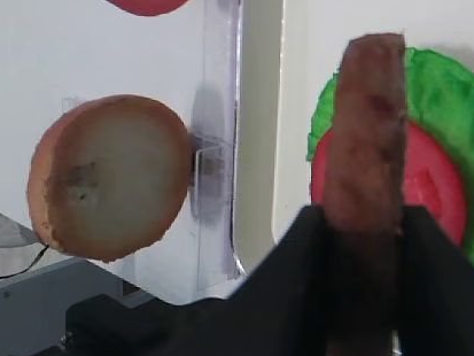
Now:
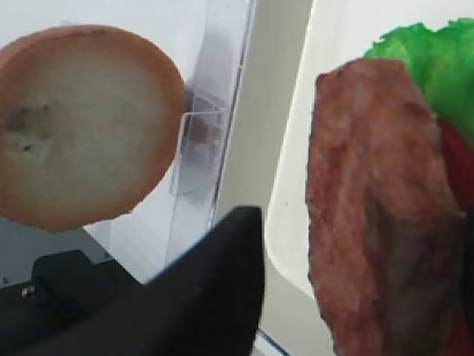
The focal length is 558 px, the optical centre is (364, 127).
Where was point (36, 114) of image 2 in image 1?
[86, 169]
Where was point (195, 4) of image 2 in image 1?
[184, 67]
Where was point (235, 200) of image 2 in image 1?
[246, 210]
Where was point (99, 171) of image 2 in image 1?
[134, 208]
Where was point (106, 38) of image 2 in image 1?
[127, 104]
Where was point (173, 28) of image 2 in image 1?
[168, 88]
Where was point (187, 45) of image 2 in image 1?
[183, 99]
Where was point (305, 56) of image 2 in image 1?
[282, 92]
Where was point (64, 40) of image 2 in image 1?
[98, 111]
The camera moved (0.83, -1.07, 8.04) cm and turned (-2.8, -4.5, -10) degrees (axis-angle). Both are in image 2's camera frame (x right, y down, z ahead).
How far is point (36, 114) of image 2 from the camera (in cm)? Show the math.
In image 1: (86, 169)
Lens distortion: small
Without the rotation = (86, 169) rotated by (2.8, 4.5, 10) degrees = (138, 97)
Disparity in x = 138 − 36 = 102 px
Pixels from centre = 138 − 364 = -226 px
Depth = (focal length × move right − pixels from centre × move ahead) ÷ disparity = (558 × 0.83 − (-226) × 8.04) ÷ 102 = (463.14 − (-1817.04)) ÷ 102 = 2280.18 ÷ 102 = 22.4 cm
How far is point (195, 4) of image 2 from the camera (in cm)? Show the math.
In image 1: (184, 67)
Lens distortion: small
Without the rotation = (184, 67) rotated by (2.8, 4.5, 10) degrees = (245, 15)
Disparity in x = 245 − 195 = 50 px
Pixels from centre = 245 − 364 = -119 px
Depth = (focal length × move right − pixels from centre × move ahead) ÷ disparity = (558 × 0.83 − (-119) × 8.04) ÷ 50 = (463.14 − (-956.76)) ÷ 50 = 1419.9 ÷ 50 = 28.4 cm
